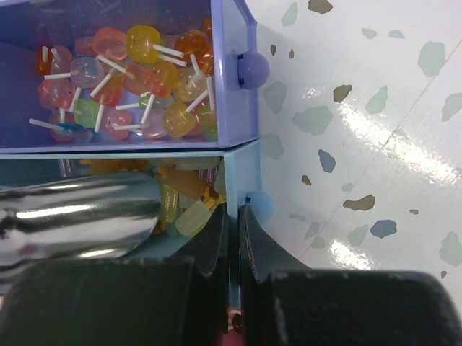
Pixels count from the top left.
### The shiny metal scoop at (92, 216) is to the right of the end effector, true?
No

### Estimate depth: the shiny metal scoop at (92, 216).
0.167 m

